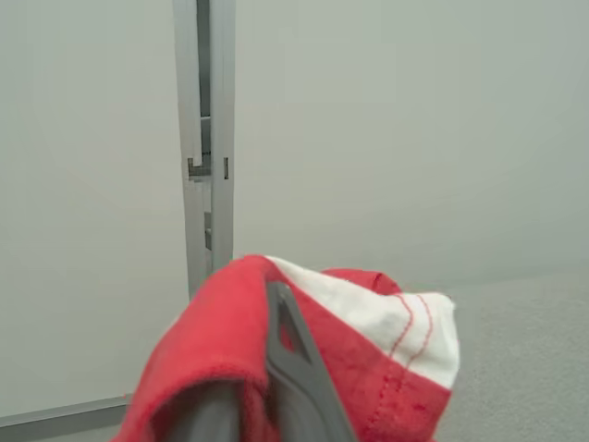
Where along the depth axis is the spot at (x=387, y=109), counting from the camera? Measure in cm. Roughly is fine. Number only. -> 81
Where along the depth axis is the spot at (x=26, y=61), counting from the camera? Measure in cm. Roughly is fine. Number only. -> 58
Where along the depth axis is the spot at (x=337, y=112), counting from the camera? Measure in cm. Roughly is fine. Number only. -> 78
